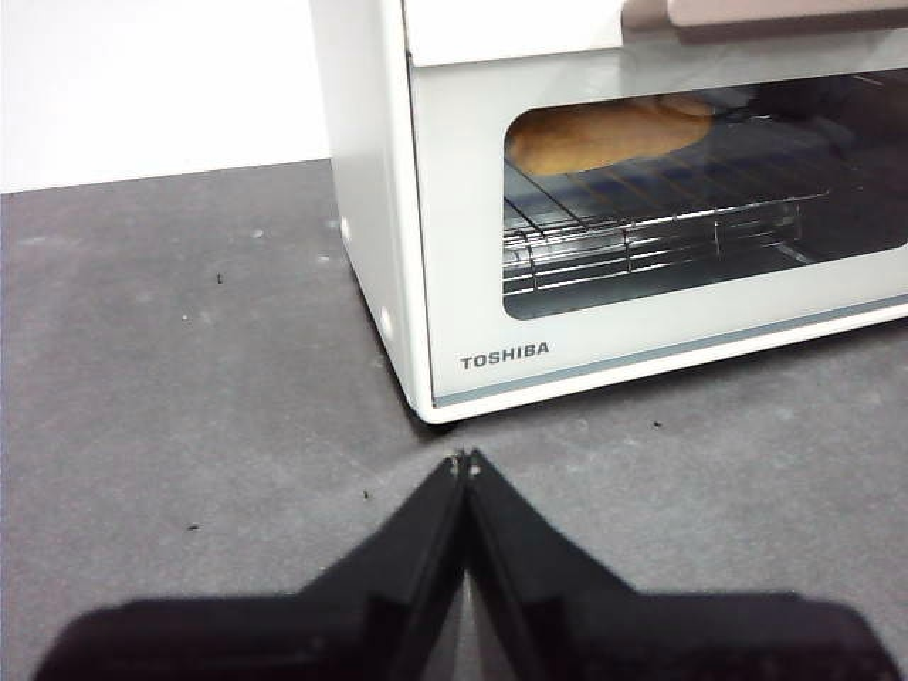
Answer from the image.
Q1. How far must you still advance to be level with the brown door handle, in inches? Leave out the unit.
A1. 4.7

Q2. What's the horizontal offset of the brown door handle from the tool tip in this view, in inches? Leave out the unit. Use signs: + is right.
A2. +3.6

